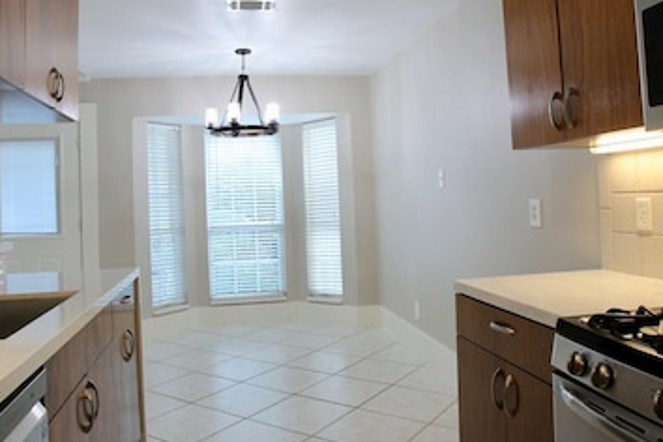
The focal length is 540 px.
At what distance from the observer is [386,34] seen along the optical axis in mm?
3715

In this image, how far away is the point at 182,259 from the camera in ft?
17.3

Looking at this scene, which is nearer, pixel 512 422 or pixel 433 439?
pixel 512 422

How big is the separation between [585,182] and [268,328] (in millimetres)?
3444

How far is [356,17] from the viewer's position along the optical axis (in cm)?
332

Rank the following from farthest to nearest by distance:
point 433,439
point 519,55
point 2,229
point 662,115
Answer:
point 2,229, point 433,439, point 519,55, point 662,115

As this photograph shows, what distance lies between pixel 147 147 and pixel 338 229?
195cm

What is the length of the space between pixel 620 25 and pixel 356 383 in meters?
2.68

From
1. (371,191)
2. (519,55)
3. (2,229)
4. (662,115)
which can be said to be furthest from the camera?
(371,191)

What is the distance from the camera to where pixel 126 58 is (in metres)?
4.05

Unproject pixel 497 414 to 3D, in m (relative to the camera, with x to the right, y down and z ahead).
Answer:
(0.50, 0.58, 1.72)

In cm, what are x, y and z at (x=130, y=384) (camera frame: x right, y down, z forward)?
(-85, 68, 232)

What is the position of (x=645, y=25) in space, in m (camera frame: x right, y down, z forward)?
(0.77, -0.48, 1.31)

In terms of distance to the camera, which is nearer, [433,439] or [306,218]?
[433,439]

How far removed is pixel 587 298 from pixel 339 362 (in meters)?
2.60

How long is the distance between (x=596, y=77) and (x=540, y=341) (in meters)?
0.76

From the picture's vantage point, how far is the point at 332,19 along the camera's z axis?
3.33 metres

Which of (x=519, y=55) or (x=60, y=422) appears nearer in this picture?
(x=60, y=422)

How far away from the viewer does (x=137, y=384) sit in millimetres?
2559

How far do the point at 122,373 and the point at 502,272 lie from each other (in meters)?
1.90

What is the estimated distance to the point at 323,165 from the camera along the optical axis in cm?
534

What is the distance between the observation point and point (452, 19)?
325cm

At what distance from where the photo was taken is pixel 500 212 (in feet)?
9.47
